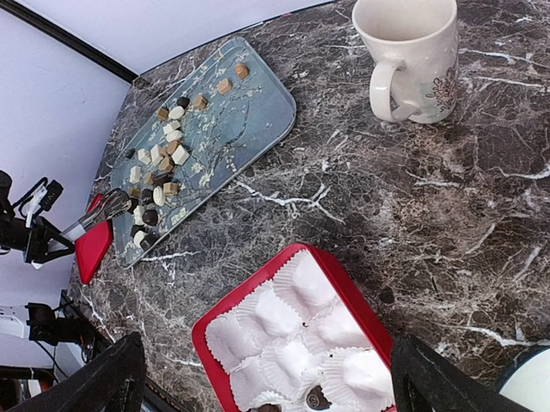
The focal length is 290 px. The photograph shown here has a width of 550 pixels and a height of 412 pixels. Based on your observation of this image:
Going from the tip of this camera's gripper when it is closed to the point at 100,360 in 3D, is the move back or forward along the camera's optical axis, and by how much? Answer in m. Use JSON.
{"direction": "back", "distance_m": 0.023}

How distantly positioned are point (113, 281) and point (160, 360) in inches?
8.85

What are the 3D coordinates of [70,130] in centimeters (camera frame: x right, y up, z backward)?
(-58.6, 22.5, -72.4)

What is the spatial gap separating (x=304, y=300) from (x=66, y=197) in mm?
773

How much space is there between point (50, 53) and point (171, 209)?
26.85 inches

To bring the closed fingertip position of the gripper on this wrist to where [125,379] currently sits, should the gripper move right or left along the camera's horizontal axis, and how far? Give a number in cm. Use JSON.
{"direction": "left", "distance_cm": 4.7}

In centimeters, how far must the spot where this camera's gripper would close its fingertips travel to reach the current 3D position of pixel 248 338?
24.1

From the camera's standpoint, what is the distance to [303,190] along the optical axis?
0.358 metres

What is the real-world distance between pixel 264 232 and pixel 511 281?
11.41 inches

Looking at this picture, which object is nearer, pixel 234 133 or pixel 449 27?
pixel 449 27

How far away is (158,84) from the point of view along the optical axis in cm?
69.7

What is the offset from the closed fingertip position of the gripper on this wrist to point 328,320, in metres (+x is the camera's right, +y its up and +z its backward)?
(0.060, -0.059, -0.174)

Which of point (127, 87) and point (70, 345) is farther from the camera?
point (127, 87)

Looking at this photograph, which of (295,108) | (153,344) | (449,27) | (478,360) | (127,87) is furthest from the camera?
(127,87)

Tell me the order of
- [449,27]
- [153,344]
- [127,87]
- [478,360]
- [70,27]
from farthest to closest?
[127,87]
[70,27]
[153,344]
[478,360]
[449,27]

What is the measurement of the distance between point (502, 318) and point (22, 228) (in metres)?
0.661

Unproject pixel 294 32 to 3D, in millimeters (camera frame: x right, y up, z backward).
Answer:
(49, 309, -459)

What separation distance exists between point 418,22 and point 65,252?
2.066ft

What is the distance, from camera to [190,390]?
1.199 feet

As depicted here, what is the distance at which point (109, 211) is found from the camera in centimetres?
50.9

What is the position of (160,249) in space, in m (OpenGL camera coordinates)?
(-0.185, -0.074, -0.485)

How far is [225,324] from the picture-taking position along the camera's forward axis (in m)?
0.328

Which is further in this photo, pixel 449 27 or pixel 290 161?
pixel 290 161

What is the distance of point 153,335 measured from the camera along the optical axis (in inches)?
17.29

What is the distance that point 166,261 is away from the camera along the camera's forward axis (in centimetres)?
46.7

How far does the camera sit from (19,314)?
45.2cm

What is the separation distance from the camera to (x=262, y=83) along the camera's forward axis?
17.76 inches
